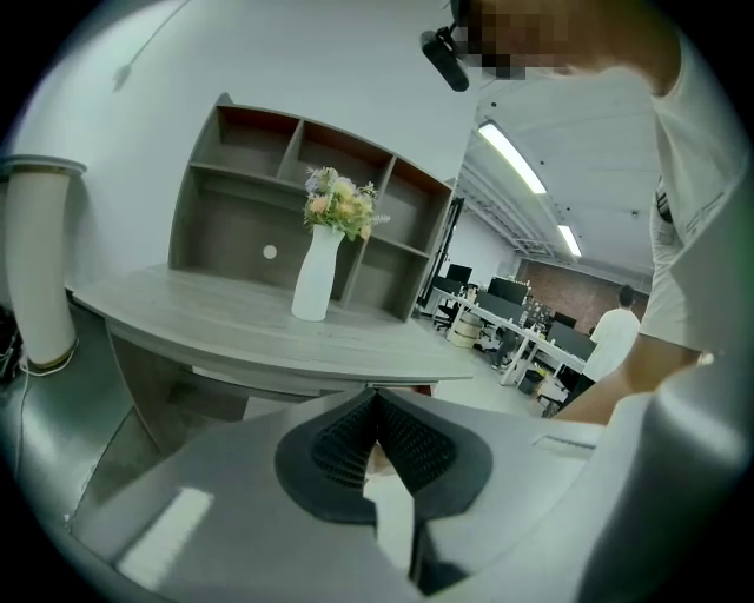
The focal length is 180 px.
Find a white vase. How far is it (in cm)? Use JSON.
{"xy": [311, 276], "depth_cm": 40.3}
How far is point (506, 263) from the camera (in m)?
3.908
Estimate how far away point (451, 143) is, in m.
0.608
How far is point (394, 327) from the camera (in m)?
0.582
